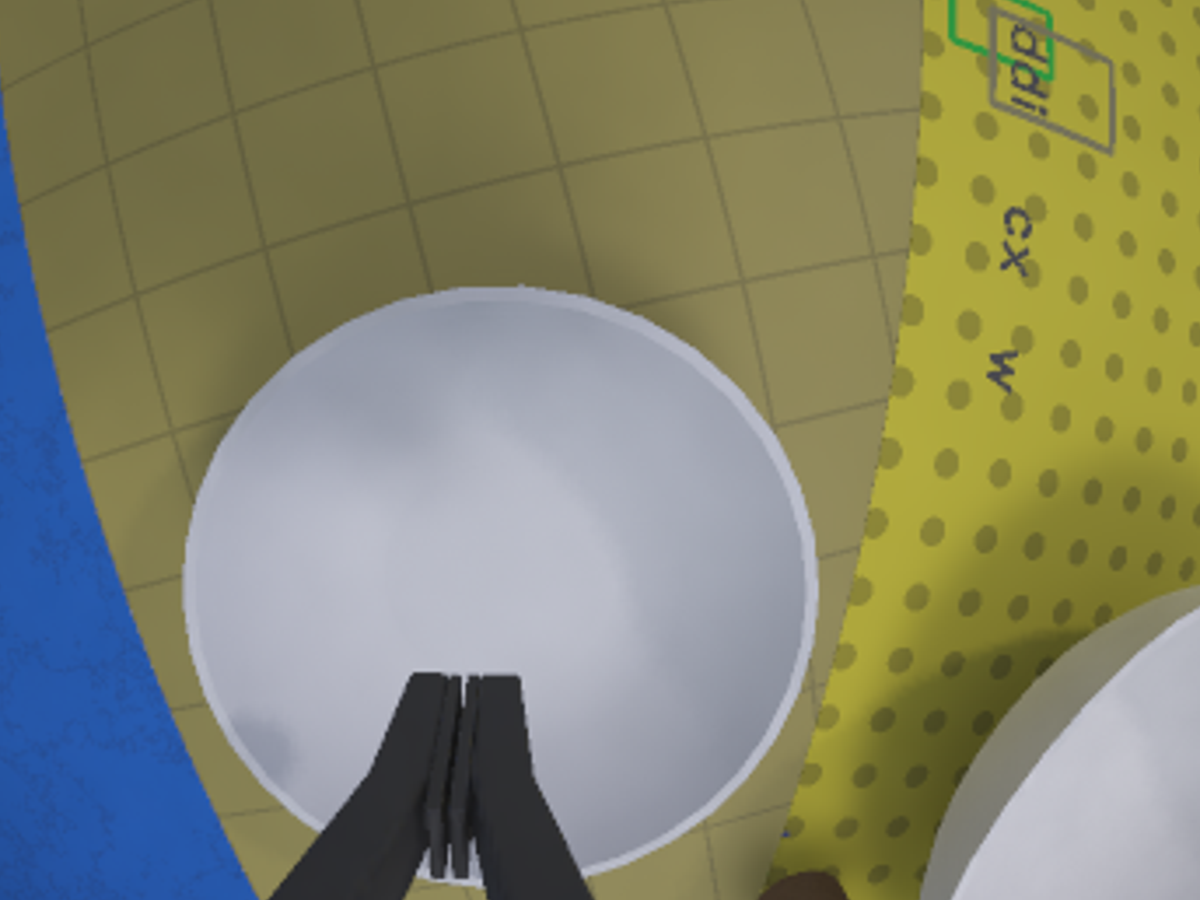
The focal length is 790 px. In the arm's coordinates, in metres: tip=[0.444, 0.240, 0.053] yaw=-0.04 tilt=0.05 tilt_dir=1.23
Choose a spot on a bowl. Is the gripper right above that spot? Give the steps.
Bowl: pixel (505, 551)
Where the gripper would land: (481, 571)
Error right in the image ~ 0.007 m
Error up in the image ~ 0.005 m
Image right, in the arm's axes = (cos(yaw), sin(yaw)) = (cos(-0.04), sin(-0.04)) = (0.999, -0.040)
Image up, in the arm's axes = (-sin(yaw), cos(yaw)) = (0.040, 0.999)
Move = error right * image right + error up * image up = 0.007 * (0.999, -0.040) + 0.005 * (0.040, 0.999) = (0.007, 0.005) m
Goal = tip + move = (0.444, 0.240) + (0.007, 0.005) = (0.451, 0.245) m
Length of the move = sqrt(0.007**2 + 0.005**2) = 0.009 m
Lined up (within 0.02 m)? 0.009 < 0.02, so yes
